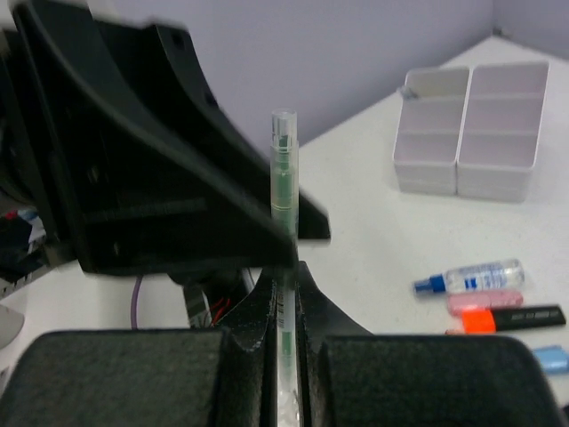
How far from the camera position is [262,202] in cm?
14.0

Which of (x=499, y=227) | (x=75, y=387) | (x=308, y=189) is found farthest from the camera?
(x=308, y=189)

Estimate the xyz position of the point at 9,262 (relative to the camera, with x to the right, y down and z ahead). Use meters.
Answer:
(-1.376, 0.215, 1.684)

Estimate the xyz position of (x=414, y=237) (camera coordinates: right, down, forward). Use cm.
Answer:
(18.8, 2.8, 53.2)

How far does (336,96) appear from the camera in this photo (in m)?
0.778

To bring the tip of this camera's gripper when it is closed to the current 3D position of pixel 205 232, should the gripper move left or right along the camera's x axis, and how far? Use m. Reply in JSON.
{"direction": "left", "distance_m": 0.028}

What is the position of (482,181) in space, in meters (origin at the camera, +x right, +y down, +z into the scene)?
(0.274, -0.054, 0.499)

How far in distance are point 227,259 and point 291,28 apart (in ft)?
2.129

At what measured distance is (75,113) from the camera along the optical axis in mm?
121

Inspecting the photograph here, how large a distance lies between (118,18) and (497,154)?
0.610 m

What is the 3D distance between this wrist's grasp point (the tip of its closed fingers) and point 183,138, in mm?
69

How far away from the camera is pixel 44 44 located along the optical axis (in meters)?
0.108

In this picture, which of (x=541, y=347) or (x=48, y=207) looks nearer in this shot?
(x=48, y=207)

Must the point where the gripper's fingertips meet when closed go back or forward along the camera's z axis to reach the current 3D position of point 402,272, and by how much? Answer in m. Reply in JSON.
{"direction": "forward", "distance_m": 0.354}

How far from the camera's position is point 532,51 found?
697 millimetres

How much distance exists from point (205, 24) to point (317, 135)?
34.0 centimetres

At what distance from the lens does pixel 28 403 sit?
0.098 feet

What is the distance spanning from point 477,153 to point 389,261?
0.660 feet

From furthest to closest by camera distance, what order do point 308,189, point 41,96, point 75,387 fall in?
point 308,189
point 41,96
point 75,387

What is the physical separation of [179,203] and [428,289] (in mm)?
415

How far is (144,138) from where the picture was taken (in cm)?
11.5

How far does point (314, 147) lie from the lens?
756 millimetres

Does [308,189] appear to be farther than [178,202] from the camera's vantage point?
Yes

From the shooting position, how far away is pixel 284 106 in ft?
2.453

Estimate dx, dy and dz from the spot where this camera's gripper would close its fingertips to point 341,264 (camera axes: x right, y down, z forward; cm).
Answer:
(8.0, 5.4, 40.0)

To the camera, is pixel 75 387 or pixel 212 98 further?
pixel 212 98

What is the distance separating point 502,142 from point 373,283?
0.877 ft
